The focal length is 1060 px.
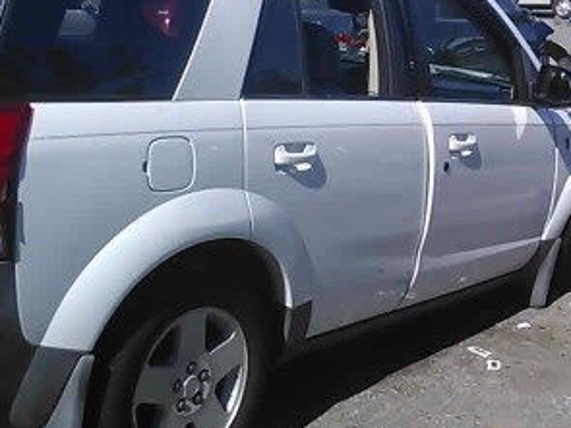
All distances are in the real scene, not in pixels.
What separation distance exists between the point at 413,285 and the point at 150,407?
4.57ft

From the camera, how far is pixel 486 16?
4.71 m

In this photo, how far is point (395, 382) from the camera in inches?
178

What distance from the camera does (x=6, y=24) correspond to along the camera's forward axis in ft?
9.08

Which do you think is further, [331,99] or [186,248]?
[331,99]

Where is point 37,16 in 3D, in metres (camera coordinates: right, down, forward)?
(-0.67, -0.53, 2.83)

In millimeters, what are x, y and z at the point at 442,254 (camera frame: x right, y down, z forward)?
(637, 167, 4390)

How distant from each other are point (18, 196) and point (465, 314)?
3232mm

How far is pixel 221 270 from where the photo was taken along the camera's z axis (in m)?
3.34

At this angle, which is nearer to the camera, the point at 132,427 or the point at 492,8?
the point at 132,427

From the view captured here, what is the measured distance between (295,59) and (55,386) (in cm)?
141

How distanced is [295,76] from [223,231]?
2.27ft

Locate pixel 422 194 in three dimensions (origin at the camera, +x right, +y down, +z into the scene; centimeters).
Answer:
(53, -7, 414)

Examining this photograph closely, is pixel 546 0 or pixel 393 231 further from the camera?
pixel 546 0

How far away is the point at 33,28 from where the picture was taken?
2.82 metres

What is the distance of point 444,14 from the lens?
4491 mm

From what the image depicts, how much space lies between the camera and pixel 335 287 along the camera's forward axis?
3822 millimetres

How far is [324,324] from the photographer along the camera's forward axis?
3.87 m

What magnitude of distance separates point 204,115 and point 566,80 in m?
2.31

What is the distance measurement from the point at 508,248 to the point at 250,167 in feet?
6.36

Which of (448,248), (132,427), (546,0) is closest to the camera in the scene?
(132,427)

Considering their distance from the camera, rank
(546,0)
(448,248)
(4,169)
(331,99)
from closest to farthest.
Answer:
(4,169) → (331,99) → (448,248) → (546,0)

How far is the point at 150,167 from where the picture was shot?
3006mm
